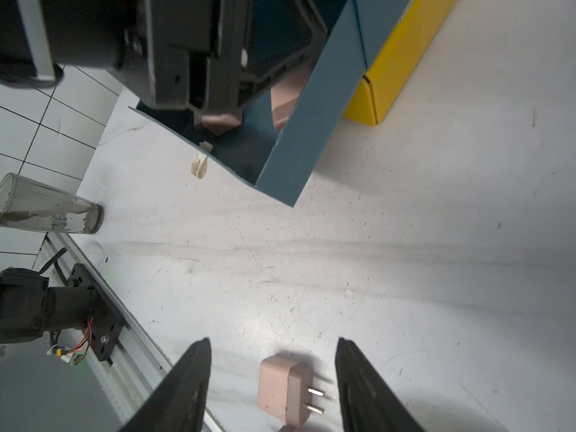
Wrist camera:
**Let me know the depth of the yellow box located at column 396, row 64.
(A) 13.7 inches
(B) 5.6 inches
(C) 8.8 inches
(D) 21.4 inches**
(C) 8.8 inches

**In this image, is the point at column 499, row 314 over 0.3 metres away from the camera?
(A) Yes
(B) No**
(B) No

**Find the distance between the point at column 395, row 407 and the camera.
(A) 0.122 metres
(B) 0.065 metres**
(B) 0.065 metres

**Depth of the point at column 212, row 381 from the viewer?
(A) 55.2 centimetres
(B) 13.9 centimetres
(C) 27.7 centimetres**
(C) 27.7 centimetres

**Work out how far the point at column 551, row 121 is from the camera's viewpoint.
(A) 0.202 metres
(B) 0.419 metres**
(A) 0.202 metres

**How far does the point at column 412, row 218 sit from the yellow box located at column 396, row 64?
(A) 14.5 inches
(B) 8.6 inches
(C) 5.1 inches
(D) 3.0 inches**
(C) 5.1 inches

